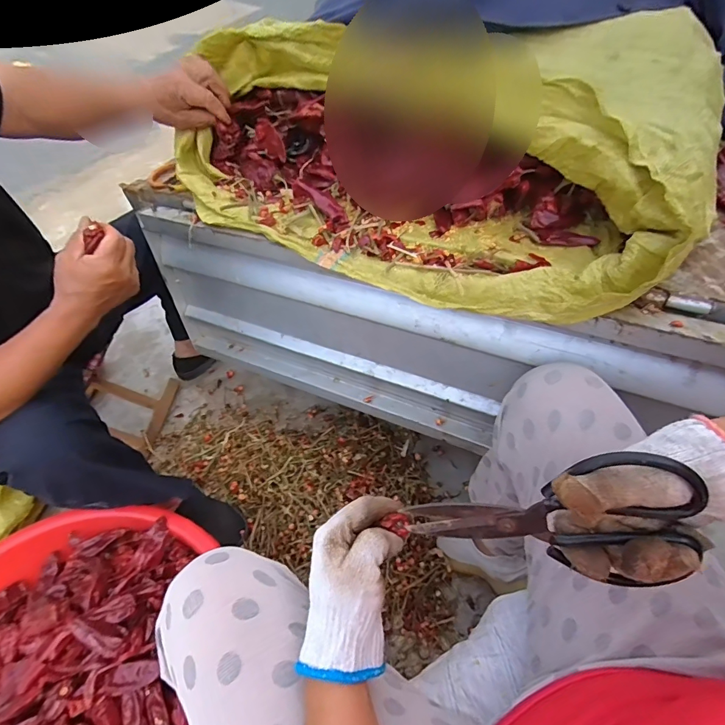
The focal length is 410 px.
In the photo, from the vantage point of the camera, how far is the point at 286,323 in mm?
694

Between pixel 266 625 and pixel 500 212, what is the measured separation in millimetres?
498

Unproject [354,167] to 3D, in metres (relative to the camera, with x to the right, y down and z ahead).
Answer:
(-0.011, -0.270, 0.583)

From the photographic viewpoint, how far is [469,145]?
62.0cm

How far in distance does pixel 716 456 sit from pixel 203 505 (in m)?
0.845

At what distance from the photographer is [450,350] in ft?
1.828

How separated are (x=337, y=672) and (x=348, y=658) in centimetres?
1.1

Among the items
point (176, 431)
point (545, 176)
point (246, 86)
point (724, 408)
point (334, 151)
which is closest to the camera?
point (724, 408)

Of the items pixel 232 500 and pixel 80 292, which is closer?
pixel 80 292

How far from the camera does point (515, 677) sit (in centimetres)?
41.8

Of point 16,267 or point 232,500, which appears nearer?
point 16,267

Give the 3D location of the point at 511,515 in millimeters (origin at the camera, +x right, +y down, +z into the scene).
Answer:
(105, 108, 283)

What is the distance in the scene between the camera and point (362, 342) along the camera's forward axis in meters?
0.622

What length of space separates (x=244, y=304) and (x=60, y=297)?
0.263 metres

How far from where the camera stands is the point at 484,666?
0.431 m

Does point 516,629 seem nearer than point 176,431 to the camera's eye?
Yes

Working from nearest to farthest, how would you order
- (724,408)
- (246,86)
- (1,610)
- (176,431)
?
(724,408)
(246,86)
(1,610)
(176,431)

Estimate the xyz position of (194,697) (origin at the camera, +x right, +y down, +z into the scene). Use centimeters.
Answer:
(-12.4, 24.7, 29.6)

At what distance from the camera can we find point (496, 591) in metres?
0.650

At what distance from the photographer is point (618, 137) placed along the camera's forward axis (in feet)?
1.323

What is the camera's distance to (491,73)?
600 mm

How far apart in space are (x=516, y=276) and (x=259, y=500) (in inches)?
25.70

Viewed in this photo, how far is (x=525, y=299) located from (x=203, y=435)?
811 millimetres
